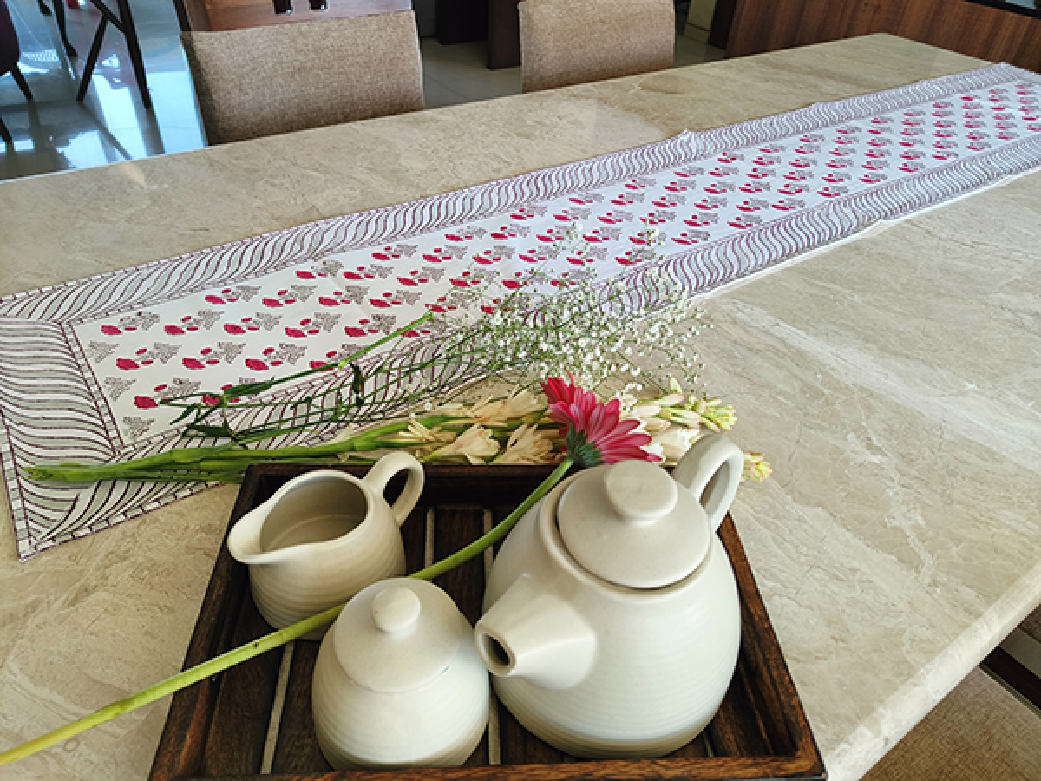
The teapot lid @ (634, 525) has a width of 8 cm.
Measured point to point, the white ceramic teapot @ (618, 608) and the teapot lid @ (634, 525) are 5 cm apart.
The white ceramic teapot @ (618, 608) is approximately 19 cm in width.
